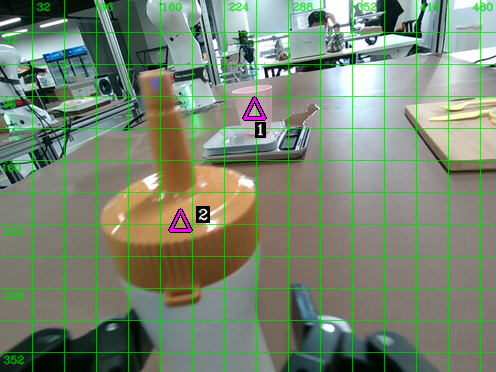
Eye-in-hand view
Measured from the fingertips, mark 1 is 442 mm away.
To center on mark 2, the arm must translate left.
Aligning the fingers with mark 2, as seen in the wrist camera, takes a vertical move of 57 mm up.
